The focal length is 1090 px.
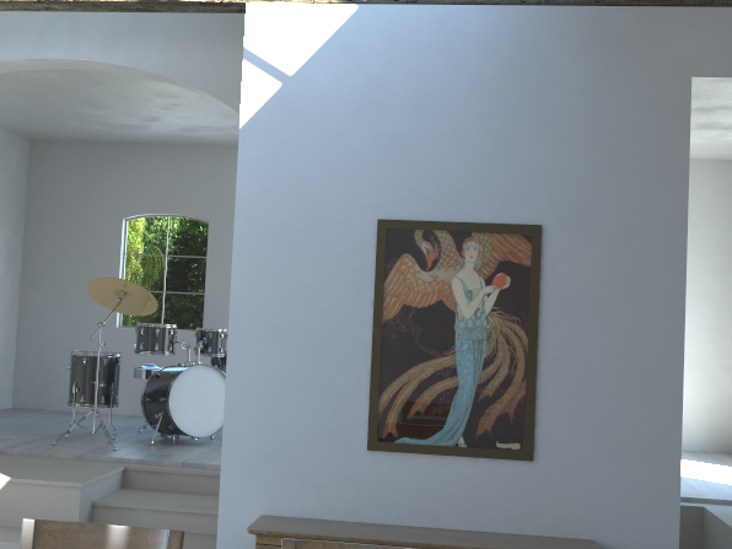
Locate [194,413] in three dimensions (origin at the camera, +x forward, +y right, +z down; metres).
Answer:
(9.17, -1.45, 1.17)

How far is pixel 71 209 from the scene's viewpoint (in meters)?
11.8

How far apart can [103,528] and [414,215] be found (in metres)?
2.35

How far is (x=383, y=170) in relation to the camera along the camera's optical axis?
4996 mm

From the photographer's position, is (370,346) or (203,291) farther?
(203,291)

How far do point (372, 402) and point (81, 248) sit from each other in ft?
24.7

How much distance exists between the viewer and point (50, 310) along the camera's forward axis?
11735mm

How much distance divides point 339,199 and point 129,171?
720cm

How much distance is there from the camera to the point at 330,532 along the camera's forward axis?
15.2ft

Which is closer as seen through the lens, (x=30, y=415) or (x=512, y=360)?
(x=512, y=360)

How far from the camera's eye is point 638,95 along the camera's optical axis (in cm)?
491

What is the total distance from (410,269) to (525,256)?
0.51 m

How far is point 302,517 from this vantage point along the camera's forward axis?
4949mm

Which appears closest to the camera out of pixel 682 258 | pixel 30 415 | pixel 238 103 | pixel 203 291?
pixel 682 258

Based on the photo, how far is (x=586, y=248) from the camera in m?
4.90

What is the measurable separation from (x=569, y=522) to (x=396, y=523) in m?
0.76

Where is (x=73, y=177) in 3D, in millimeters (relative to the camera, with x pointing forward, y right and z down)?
(11789, -3214, -1065)

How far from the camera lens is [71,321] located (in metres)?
11.7

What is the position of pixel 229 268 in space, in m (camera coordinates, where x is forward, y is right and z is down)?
(11.58, -1.46, -0.07)

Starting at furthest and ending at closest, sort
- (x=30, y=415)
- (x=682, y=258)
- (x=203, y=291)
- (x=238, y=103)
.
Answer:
(x=203, y=291) > (x=30, y=415) > (x=238, y=103) > (x=682, y=258)

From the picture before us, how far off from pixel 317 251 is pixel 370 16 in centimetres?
112

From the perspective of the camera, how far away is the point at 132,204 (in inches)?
461

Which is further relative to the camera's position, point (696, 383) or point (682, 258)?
point (696, 383)
